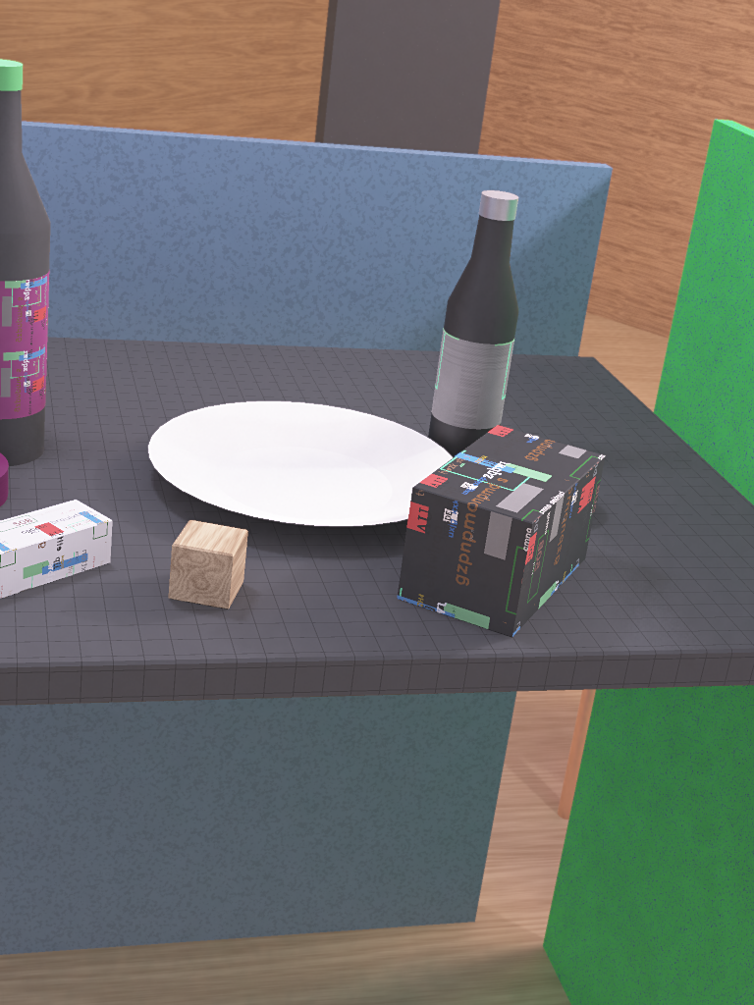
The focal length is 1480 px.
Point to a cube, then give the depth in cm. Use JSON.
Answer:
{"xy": [207, 564], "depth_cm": 97.8}

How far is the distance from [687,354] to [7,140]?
0.791 metres

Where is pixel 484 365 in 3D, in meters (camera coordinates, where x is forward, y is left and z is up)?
(1.219, -0.088, 0.113)

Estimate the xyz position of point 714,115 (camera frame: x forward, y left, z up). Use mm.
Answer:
(4358, -992, 1139)

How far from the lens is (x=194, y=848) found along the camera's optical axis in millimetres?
1835

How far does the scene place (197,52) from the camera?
4078 millimetres

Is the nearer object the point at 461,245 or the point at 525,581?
the point at 525,581

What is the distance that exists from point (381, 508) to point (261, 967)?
36.64 inches

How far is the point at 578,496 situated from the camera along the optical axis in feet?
3.462

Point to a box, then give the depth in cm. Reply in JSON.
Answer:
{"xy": [499, 528], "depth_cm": 97.8}

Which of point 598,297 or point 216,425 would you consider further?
point 598,297

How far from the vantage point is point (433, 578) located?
1014mm

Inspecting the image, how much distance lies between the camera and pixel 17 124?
1.078 metres

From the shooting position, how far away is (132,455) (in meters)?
1.207

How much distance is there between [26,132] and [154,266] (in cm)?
18.1

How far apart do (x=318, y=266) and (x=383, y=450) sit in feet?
1.214

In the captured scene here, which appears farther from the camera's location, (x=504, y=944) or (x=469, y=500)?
(x=504, y=944)

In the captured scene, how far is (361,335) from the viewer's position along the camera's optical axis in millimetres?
1598

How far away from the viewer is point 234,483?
1171mm
